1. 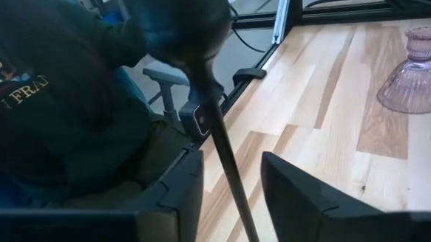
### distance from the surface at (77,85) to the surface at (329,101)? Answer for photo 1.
48.7 centimetres.

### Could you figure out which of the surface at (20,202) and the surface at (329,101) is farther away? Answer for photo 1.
The surface at (20,202).

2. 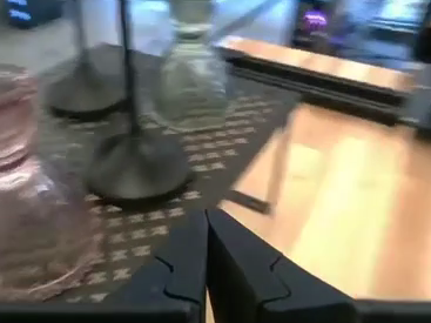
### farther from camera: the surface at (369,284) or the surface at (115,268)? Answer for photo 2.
The surface at (369,284).

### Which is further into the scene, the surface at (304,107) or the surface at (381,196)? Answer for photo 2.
The surface at (304,107).

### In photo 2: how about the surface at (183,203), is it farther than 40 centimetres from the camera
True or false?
False.

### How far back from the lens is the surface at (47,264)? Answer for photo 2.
18.2 centimetres.

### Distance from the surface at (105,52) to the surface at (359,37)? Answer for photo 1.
58.0 centimetres.

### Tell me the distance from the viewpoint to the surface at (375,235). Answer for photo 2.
40.6 centimetres.

